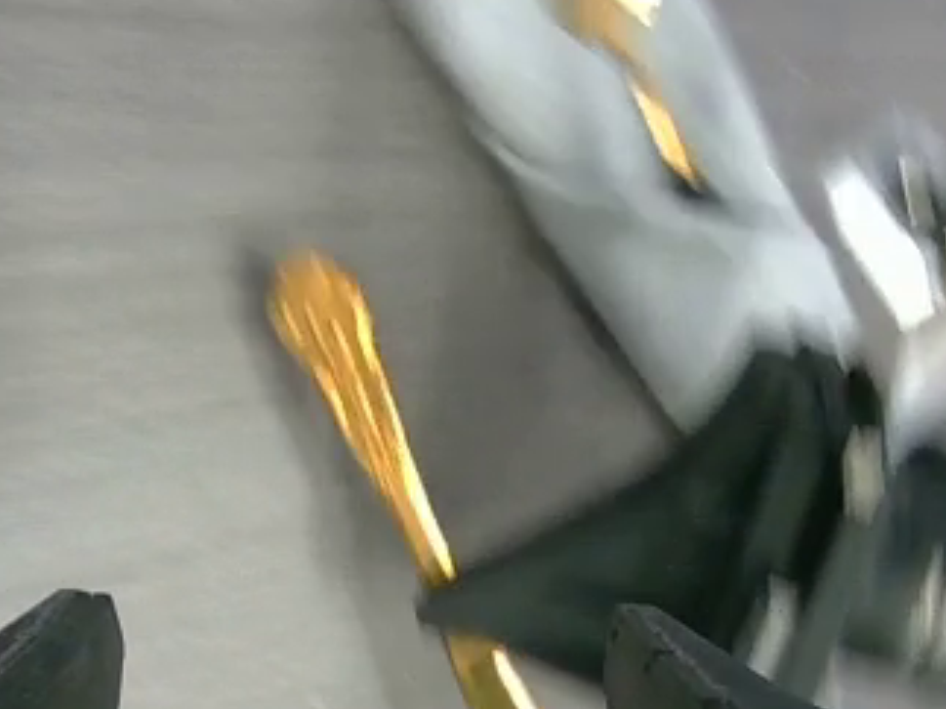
I need the approach-axis distance from the fingertips to the shiny gold spoon seen at 317,309. Measure in inches. No need to be exact.

6 inches

Would the gripper have to move left or right to meet the shiny gold spoon seen at 317,309?

left

